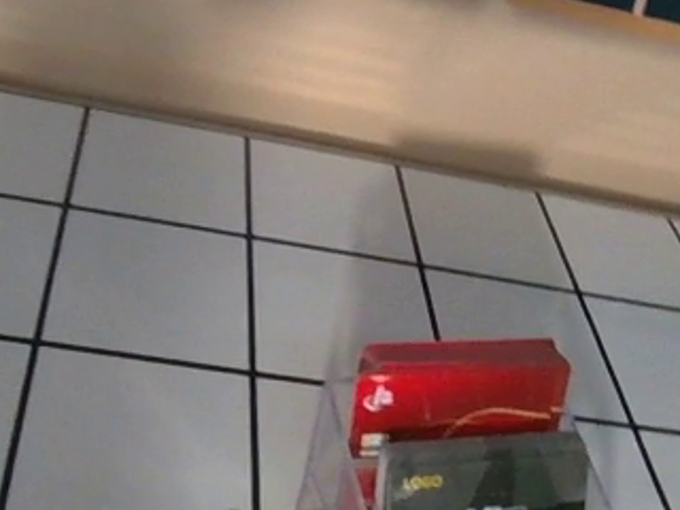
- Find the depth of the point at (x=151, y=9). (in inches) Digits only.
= 20.4
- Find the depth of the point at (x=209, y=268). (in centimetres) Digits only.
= 43.4
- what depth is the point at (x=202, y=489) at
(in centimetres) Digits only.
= 33.0
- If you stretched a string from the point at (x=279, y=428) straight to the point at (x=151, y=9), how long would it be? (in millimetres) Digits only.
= 285
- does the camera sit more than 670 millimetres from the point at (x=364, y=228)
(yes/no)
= No
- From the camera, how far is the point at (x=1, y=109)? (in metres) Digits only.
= 0.485
